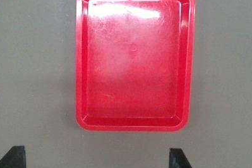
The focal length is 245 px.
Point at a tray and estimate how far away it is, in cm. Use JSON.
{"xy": [133, 57], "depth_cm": 58.1}
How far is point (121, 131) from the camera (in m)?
0.602
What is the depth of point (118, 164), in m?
0.612
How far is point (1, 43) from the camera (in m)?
0.570
